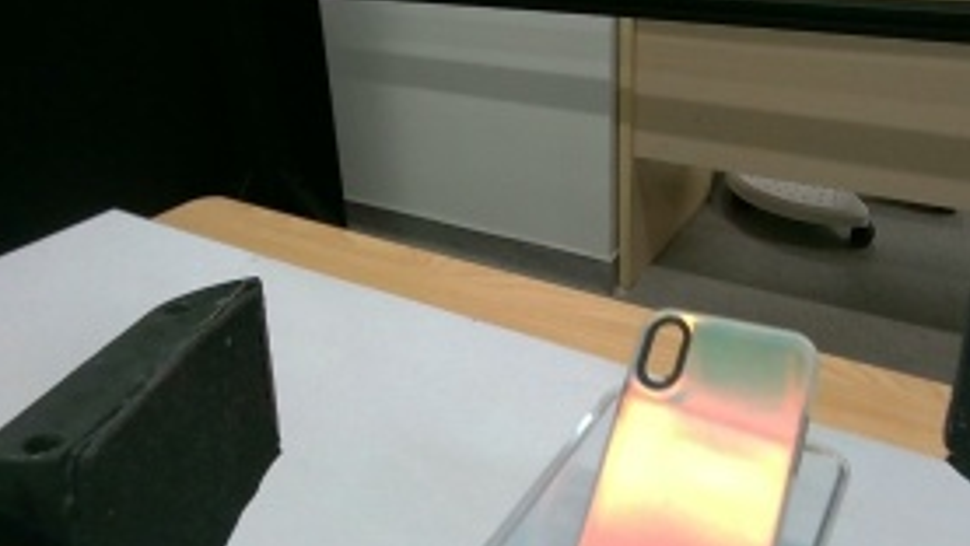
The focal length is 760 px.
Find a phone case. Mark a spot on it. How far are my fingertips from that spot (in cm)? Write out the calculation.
Where the fingertips would meet: at (601, 305), depth ≈ 11.2 cm
Phone case: at (684, 397), depth ≈ 30.1 cm
Forward = object depth − fingertip depth = 30.1 − 11.2 = 18.9 cm
Right of the fingertips ≈ 4.8 cm
Down from the fingertips ≈ 4.7 cm
Straight-line distance = √(forward² + right² + down²) = √(18.9² + 4.8² + 4.7²) = 20.1 cm
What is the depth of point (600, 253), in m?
1.707
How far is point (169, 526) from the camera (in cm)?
7.3
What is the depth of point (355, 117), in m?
1.877
